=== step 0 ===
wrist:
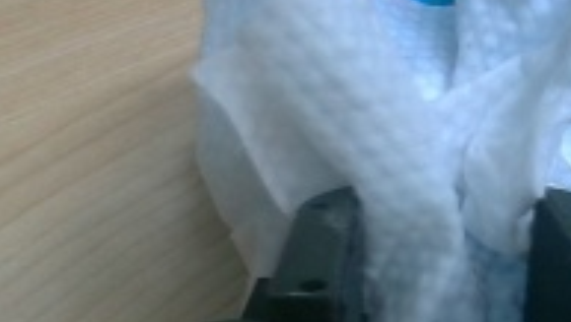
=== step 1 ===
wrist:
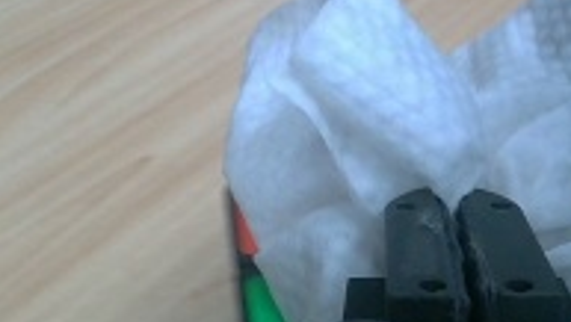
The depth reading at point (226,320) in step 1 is 201 mm.
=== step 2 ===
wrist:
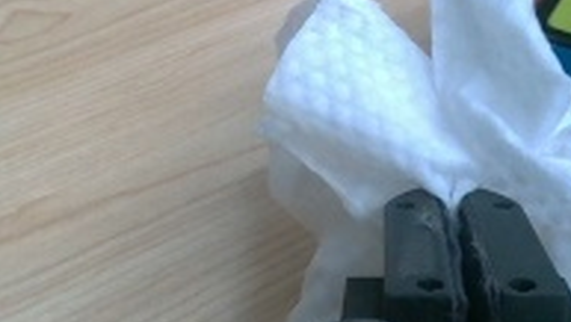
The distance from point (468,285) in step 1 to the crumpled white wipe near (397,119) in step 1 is 30 mm.
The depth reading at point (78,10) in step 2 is 194 mm.
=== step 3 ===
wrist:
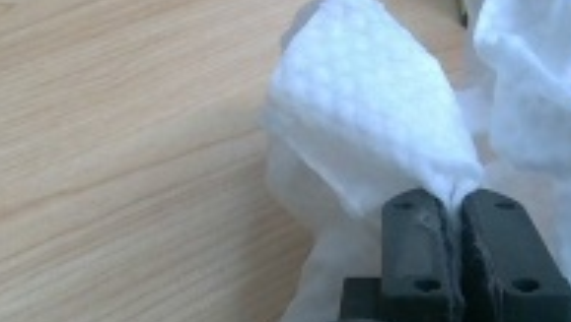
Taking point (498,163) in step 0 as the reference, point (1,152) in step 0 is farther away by 73 mm.
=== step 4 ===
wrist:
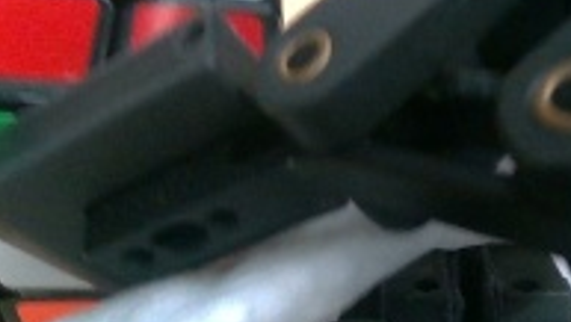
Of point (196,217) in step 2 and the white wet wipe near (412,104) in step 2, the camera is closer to the white wet wipe near (412,104) in step 2.
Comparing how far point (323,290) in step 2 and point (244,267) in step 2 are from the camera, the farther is point (244,267) in step 2.
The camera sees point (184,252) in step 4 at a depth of 66 mm.
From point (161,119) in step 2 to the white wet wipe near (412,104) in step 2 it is 83 mm.
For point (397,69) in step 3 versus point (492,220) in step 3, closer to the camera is point (492,220) in step 3.
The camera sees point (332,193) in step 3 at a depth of 116 mm.
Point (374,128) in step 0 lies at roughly 101 mm from the camera.
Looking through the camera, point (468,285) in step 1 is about 82 mm away.
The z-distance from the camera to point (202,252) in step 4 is 67 mm.
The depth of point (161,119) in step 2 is 173 mm.
